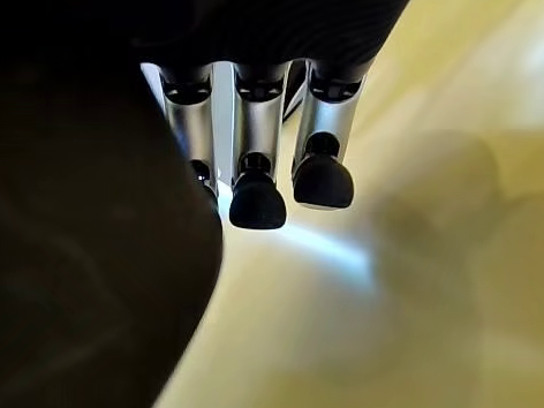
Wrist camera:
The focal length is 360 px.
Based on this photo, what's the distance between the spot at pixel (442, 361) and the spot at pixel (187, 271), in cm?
10.9 centimeters
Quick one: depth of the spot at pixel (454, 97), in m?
0.190 meters
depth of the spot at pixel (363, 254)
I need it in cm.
18.7 centimeters
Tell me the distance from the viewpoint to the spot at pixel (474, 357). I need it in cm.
12.4 centimeters
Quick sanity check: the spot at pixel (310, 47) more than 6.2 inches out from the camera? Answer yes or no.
No
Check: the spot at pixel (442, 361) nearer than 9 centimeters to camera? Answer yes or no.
No
